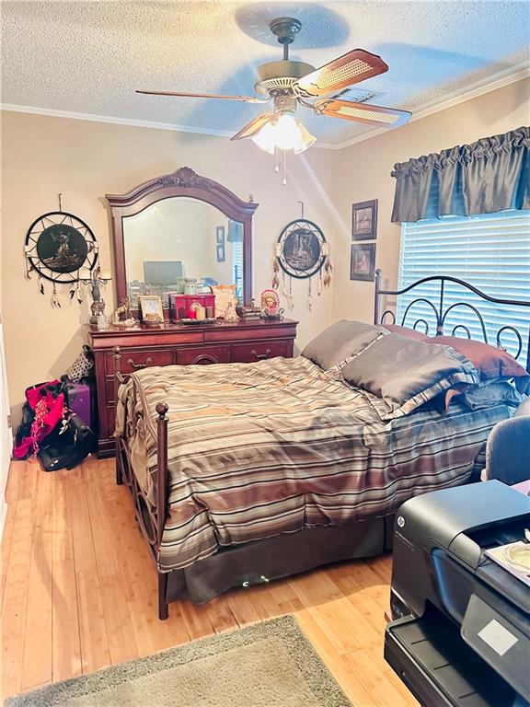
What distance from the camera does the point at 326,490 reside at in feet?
7.07

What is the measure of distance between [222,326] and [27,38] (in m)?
2.20

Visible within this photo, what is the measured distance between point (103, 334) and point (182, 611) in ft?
6.72

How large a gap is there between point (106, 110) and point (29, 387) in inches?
86.6

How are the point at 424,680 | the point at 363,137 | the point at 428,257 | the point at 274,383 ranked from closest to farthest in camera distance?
1. the point at 424,680
2. the point at 274,383
3. the point at 428,257
4. the point at 363,137

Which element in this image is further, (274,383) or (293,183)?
(293,183)

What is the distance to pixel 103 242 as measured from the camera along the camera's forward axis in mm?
3828

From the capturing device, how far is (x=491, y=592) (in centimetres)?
102

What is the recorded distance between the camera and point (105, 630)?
193 centimetres

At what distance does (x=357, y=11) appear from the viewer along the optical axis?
82.7 inches

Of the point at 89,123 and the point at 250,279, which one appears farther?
the point at 250,279

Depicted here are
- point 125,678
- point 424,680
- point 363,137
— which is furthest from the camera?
point 363,137

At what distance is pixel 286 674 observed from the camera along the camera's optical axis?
5.65 ft

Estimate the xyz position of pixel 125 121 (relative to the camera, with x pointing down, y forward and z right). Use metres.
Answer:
(-1.83, 3.72, -1.10)

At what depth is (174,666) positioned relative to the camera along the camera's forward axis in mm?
1751

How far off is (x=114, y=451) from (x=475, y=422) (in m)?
2.55

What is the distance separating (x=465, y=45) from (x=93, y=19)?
1846 mm

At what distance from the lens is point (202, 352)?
381 cm

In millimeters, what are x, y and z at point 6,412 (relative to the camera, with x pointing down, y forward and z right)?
(439, 3486, -1908)

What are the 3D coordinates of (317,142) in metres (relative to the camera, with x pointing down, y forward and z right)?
(-1.97, 4.39, 0.49)

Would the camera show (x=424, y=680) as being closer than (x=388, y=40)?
Yes

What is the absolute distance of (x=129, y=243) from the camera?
388cm

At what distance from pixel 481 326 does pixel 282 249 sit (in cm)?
207
